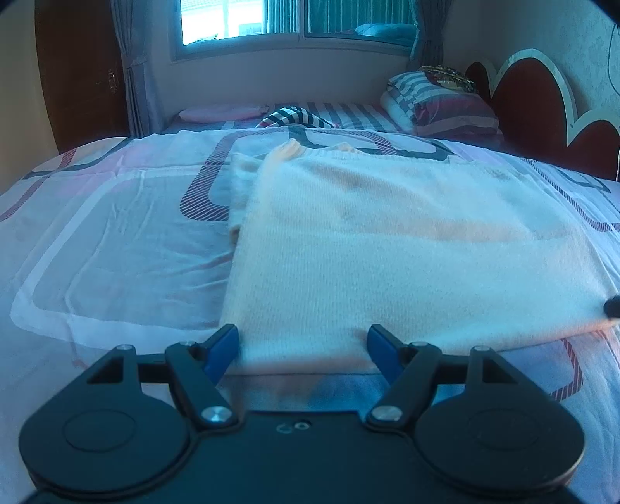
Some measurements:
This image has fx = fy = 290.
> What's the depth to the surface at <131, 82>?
131 cm
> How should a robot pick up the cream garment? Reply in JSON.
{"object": "cream garment", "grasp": "pinch the near edge gently", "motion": "lift slowly", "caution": "avoid pinching the bedspread underneath"}
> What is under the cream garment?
A patterned bedspread
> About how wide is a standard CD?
About 12 cm
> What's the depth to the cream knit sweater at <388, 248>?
20 cm
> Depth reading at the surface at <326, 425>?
6 cm
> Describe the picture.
A black gripper faces a cream garment laid on a patterned bedspread in a bedroom, with pillows, a curtained window and a door in the background.
